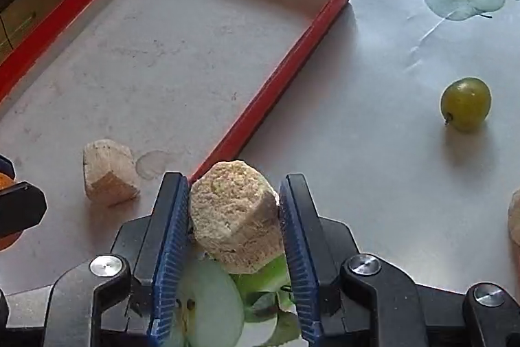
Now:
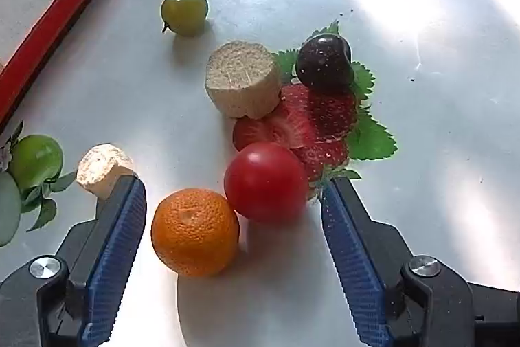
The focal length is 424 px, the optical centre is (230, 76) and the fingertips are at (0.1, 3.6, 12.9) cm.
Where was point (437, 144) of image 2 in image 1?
out of view
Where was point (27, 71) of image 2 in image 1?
[250, 128]
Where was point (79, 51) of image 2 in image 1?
[312, 115]
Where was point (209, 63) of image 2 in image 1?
out of view
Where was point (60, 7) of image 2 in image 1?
[295, 57]
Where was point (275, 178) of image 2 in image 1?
out of view
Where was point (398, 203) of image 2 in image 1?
out of view
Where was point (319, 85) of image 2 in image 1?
out of view
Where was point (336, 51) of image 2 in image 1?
out of view
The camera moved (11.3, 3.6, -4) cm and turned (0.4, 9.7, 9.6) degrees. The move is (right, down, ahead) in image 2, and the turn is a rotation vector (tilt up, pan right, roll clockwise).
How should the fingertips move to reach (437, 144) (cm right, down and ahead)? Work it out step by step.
In image 1: out of view, so can't triangulate
Depth ≈ 16.4 cm
Right of the camera ≈ 8.8 cm
Down from the camera ≈ 2.9 cm
Offset = (right, down, depth) - fingertips = (8.8, 2.9, 16.4) - (0.1, 3.6, 12.9) = (8.7, -0.7, 3.5) cm
Between the fingers? no
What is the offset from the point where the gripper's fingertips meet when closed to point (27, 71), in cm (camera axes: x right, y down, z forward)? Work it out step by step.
In image 1: (250, 128)
Lens distortion: too large to triangulate
Depth ≈ 26.2 cm
Right of the camera ≈ -13.7 cm
Down from the camera ≈ -0.4 cm
Offset = (right, down, depth) - fingertips = (-13.7, -0.4, 26.2) - (0.1, 3.6, 12.9) = (-13.8, -4.0, 13.3) cm
Between the fingers? no
